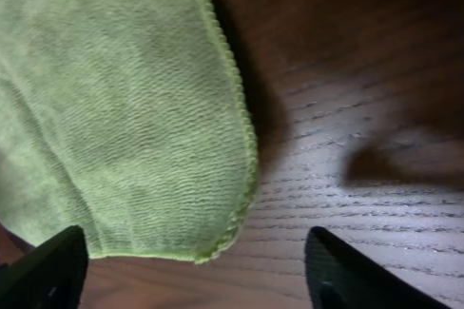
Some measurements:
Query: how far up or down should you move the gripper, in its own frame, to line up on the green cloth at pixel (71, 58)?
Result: 4.2 centimetres up
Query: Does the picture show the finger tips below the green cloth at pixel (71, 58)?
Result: yes
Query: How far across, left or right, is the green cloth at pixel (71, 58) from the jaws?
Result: 6.2 centimetres to the left
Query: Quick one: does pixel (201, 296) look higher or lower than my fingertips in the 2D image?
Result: lower
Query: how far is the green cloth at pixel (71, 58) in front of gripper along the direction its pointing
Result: 8.6 centimetres
